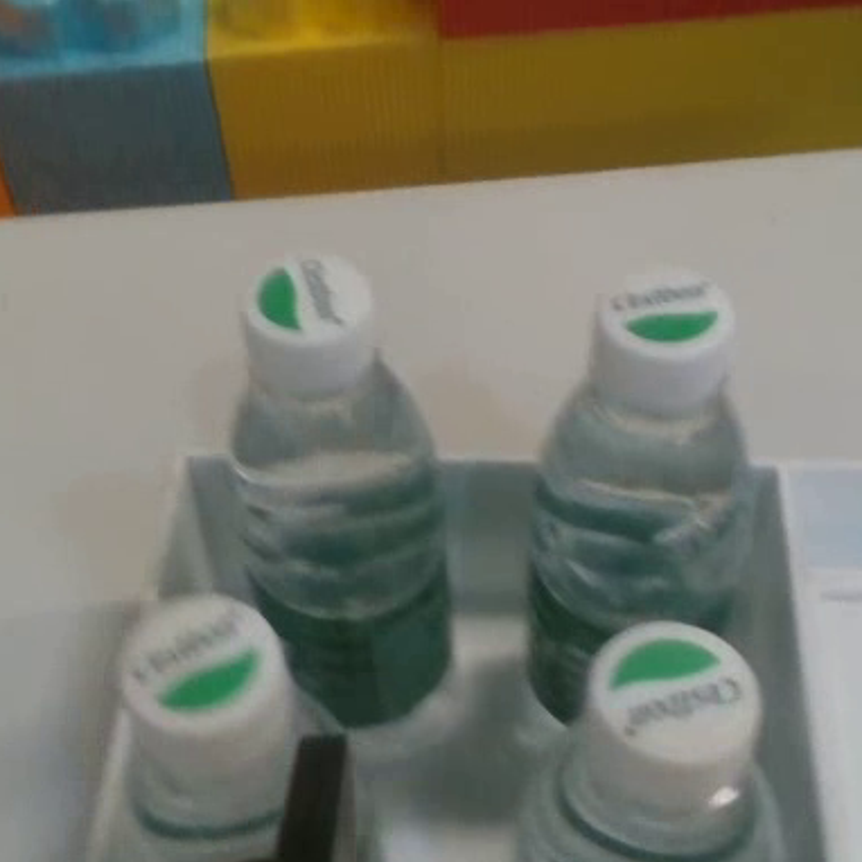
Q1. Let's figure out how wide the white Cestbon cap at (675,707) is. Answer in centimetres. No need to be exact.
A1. 3 cm wide.

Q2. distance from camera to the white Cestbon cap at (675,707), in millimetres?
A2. 265 mm.

